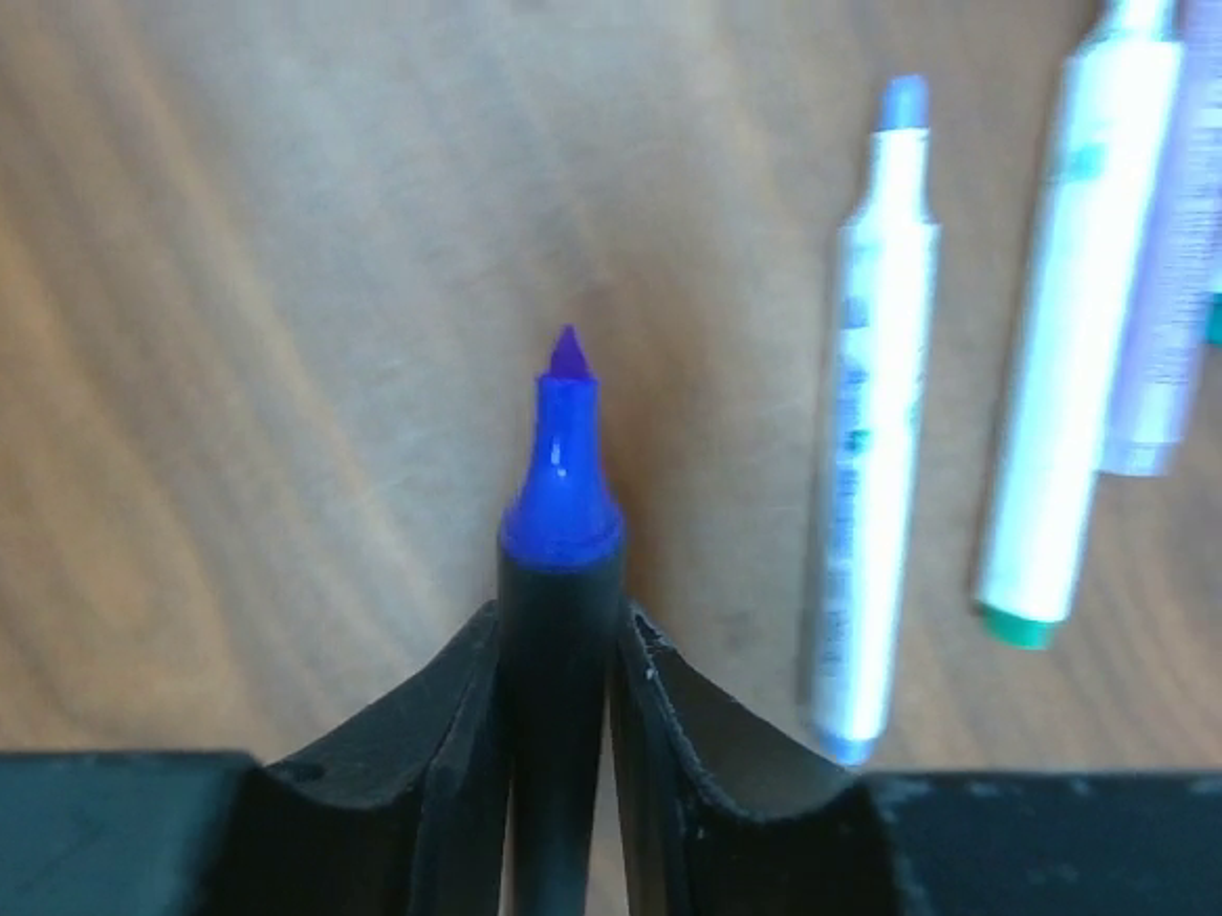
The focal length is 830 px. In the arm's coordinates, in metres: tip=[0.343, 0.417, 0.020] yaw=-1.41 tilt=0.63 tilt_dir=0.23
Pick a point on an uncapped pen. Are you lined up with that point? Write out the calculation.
Uncapped pen: pixel (562, 472)
Going straight down, the gripper lands at: (560, 615)
Gap right in the picture ≈ 0.002 m
Gap up in the picture ≈ 0.033 m
Picture right, in the arm's axes = (cos(yaw), sin(yaw)) = (cos(-1.41), sin(-1.41)) = (0.160, -0.987)
Picture up, in the arm's axes = (-sin(yaw), cos(yaw)) = (0.987, 0.160)
Move = gap right × picture right + gap up × picture up = 0.002 × (0.160, -0.987) + 0.033 × (0.987, 0.160) = (0.033, 0.003) m
Goal = tip + move = (0.343, 0.417) + (0.033, 0.003) = (0.376, 0.420) m
Distance to move = √(0.033² + 0.003²) = 0.033 m
Lined up (within 0.02 m)? 0.033 ≥ 0.02, so no
